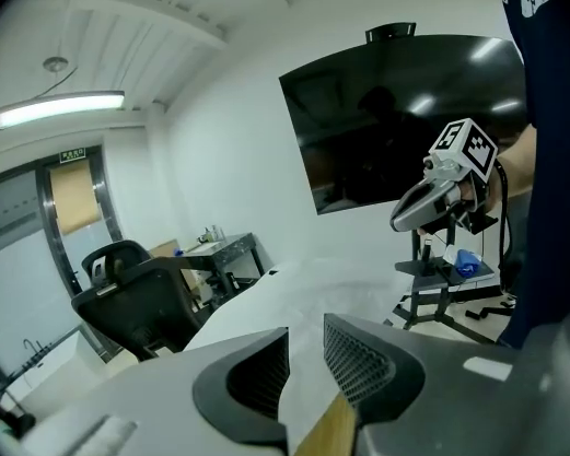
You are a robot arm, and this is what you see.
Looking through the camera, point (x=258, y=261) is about 173.5 centimeters away.
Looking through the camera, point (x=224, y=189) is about 166.8 centimeters away.
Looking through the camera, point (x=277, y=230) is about 150.5 centimeters away.
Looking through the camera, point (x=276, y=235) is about 153.0 centimeters away.
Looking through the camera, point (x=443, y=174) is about 17.0 centimeters away.
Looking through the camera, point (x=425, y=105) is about 42.4 centimeters away.
